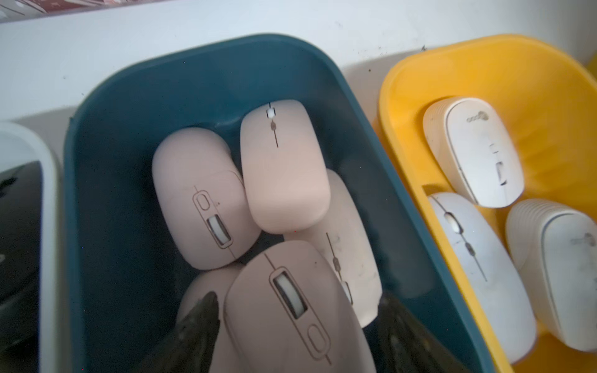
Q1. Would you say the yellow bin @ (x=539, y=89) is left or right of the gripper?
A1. right

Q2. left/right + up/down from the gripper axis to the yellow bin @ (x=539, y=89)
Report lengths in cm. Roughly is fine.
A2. 20 cm right, then 7 cm up

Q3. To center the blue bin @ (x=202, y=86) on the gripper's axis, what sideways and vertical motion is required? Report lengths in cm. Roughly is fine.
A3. 7 cm left, then 8 cm up

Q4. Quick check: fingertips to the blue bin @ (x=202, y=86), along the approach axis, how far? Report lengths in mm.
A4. 97 mm

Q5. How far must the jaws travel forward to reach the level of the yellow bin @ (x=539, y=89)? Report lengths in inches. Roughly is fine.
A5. 5 in

